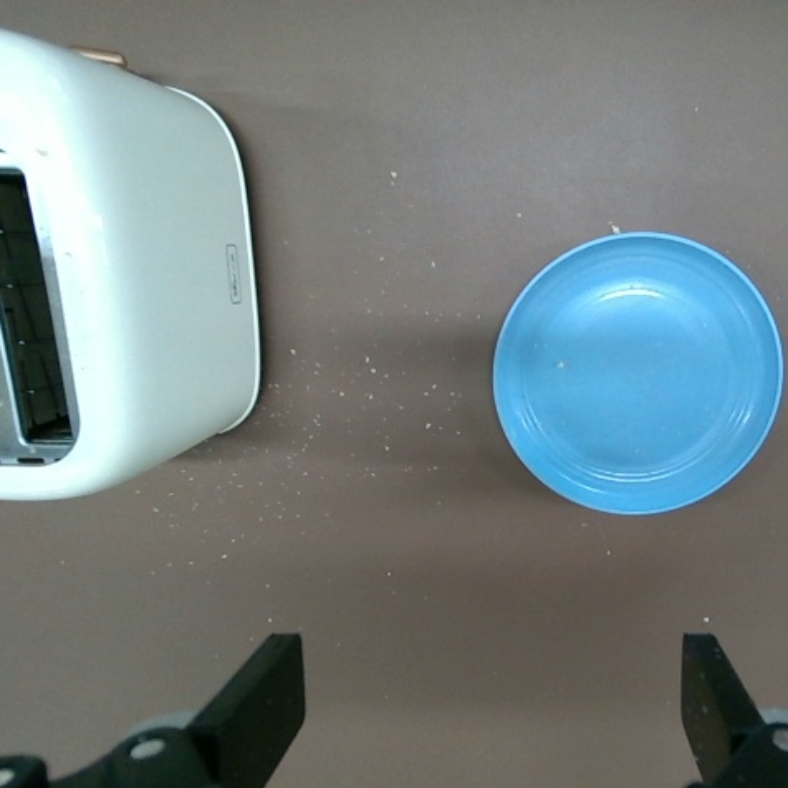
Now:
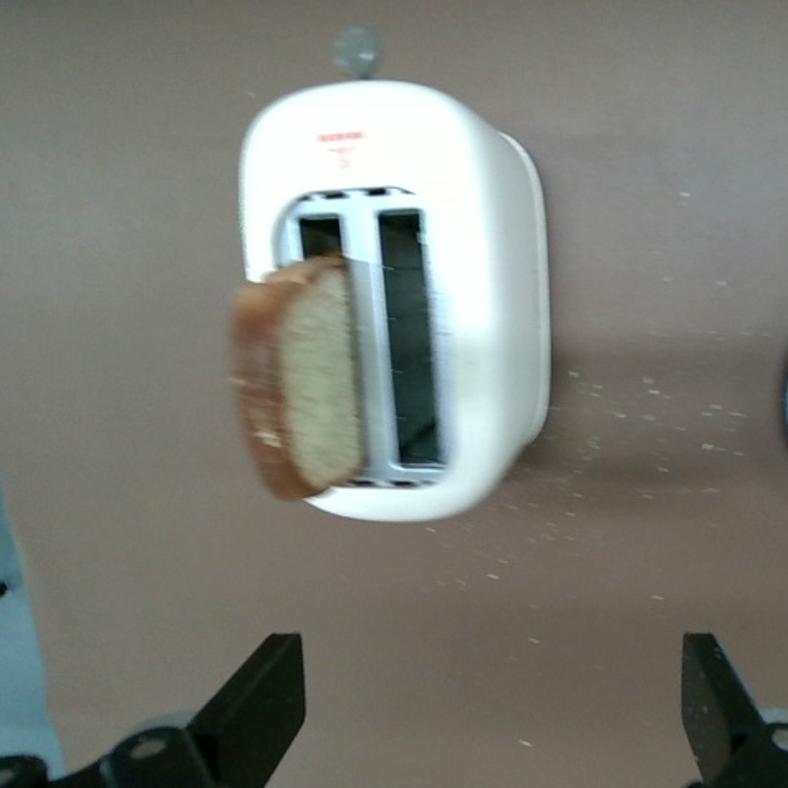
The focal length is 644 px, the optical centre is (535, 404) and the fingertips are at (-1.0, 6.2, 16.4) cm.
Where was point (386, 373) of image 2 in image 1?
[6, 344]
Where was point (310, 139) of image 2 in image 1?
out of view
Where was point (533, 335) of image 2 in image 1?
[227, 310]
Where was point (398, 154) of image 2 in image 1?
out of view
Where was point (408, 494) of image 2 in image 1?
[34, 471]
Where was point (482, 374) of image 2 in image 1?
[104, 348]
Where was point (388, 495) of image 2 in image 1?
[12, 473]
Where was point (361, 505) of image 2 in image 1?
out of view
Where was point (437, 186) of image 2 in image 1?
[32, 144]
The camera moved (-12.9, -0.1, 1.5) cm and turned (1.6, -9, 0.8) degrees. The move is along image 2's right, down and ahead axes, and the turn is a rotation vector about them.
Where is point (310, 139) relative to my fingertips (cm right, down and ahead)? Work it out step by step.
Same point in image 1: out of view, so can't triangulate
Depth ≈ 29.9 cm
Right of the camera ≈ -10.6 cm
Down from the camera ≈ -12.4 cm
Offset = (right, down, depth) - fingertips = (-10.6, -12.4, 29.9) - (-1.0, 6.2, 16.4) = (-9.6, -18.6, 13.5) cm
If I closed now, would that point be between the fingertips? no
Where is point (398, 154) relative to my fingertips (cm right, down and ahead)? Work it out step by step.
Same point in image 1: out of view, so can't triangulate
Depth ≈ 29.5 cm
Right of the camera = (x - centre x) · depth / focal length = (398 - 535) · 29.5 / 644 = -6.3 cm
Down from the camera = (y - centre y) · depth / focal length = (154 - 404) · 29.5 / 644 = -11.5 cm
Offset = (right, down, depth) - fingertips = (-6.3, -11.5, 29.5) - (-1.0, 6.2, 16.4) = (-5.3, -17.7, 13.1) cm
If I closed now, would that point be between the fingertips? no
